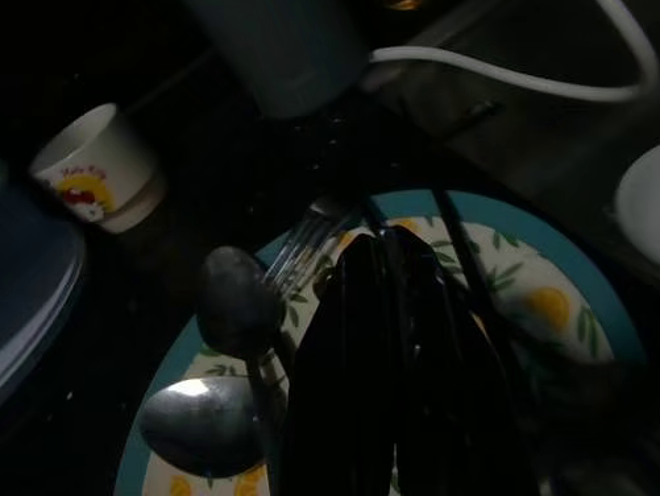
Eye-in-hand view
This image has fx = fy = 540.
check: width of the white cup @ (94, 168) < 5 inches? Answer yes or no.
Yes.
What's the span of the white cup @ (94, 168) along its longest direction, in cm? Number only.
10.6
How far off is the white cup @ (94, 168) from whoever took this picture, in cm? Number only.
40.2
